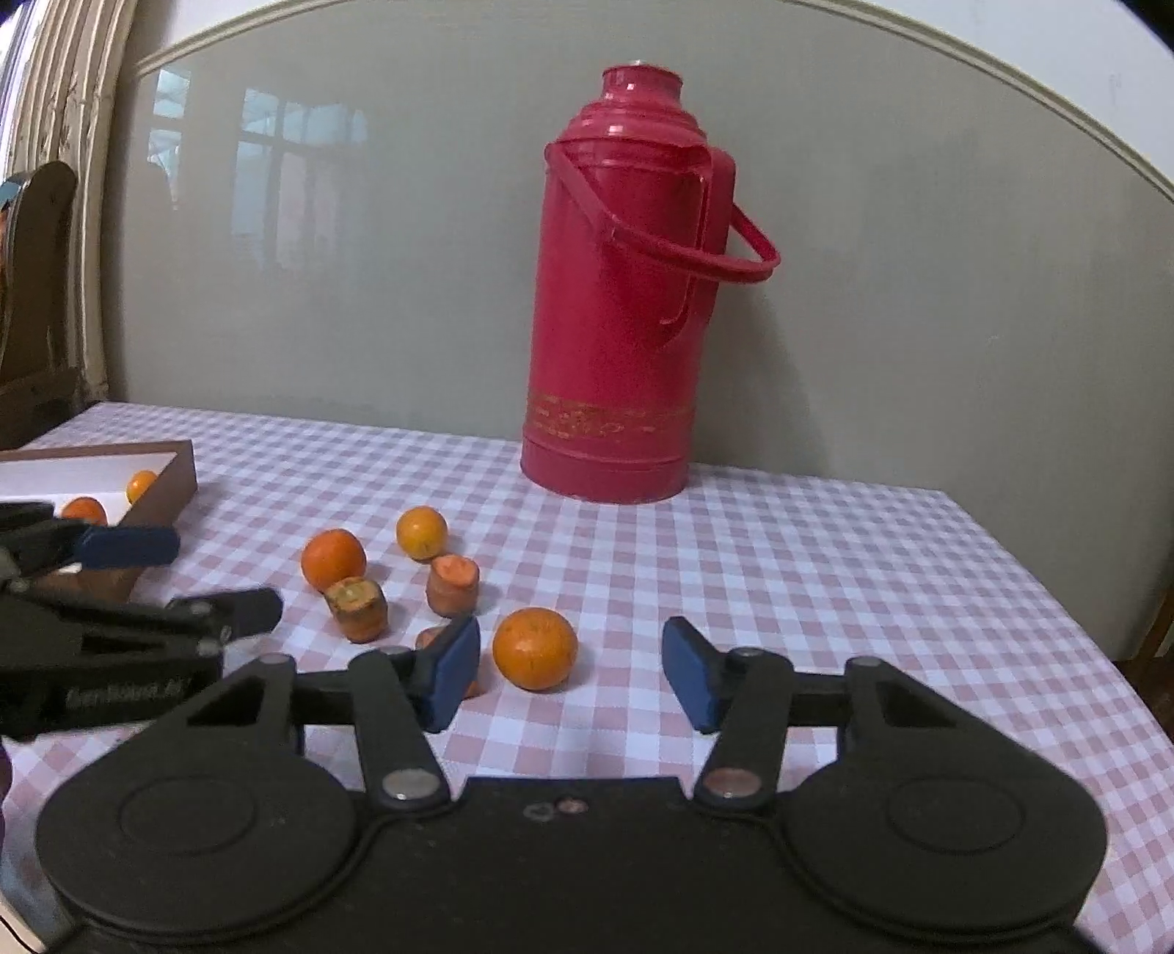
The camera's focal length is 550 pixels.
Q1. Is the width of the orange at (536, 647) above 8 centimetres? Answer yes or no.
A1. no

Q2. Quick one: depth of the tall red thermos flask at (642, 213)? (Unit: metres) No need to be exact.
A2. ~0.36 metres

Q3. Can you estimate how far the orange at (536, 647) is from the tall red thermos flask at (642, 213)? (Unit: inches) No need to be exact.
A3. ~12 inches

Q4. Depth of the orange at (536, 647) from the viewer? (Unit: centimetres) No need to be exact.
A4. ~24 centimetres

